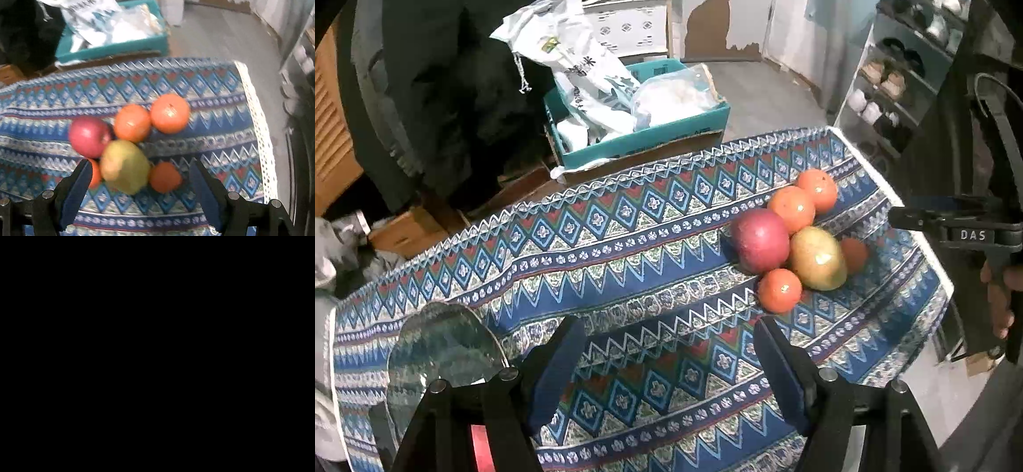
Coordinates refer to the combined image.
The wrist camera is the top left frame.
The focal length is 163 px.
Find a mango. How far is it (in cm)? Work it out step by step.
Pixel: (125, 165)
Edges: (100, 158), (149, 174)
Apparent size = sqrt((149 - 100)**2 + (174 - 158)**2) = 52 px
True size ~ 7.4 cm
Depth = focal length * true size / apparent size = 163 * 7.4 / 52 = 23.2 cm
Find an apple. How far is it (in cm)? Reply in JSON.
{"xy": [89, 137], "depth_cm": 23.3}
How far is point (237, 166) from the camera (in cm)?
22.9
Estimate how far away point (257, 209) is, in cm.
5.9
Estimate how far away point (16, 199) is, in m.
0.236
